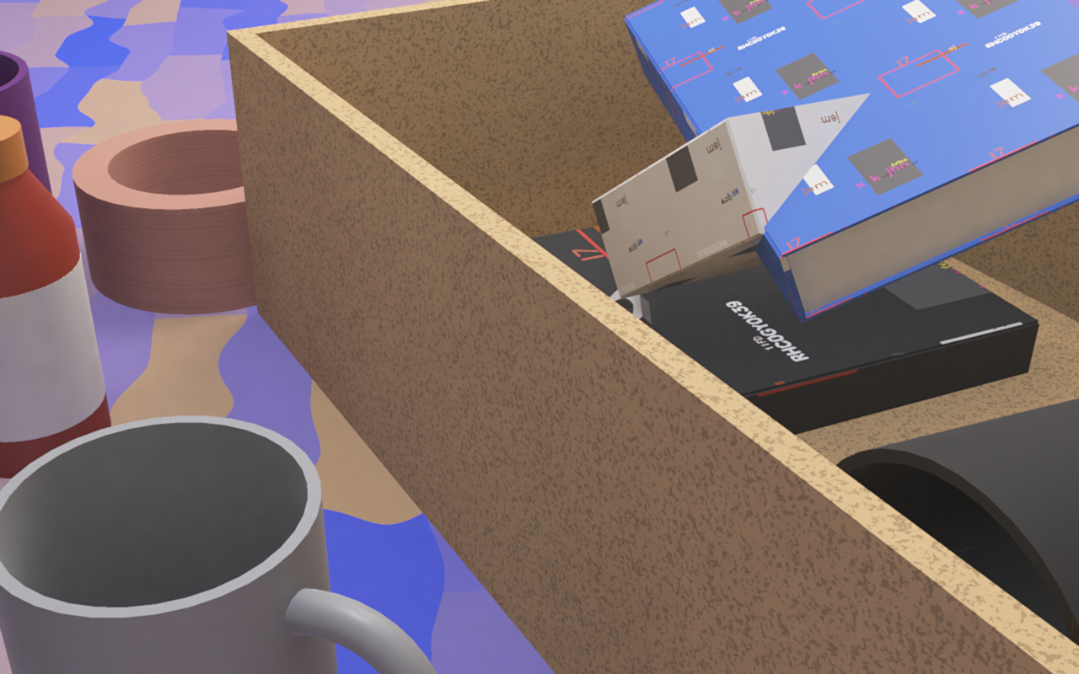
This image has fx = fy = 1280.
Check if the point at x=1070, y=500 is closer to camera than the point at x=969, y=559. Yes
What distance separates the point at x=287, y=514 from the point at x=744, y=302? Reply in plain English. Estimated: 238 mm.
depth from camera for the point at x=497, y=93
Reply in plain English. Roughly 543 mm from the viewpoint.
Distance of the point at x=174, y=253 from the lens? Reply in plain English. The depth is 523 mm.
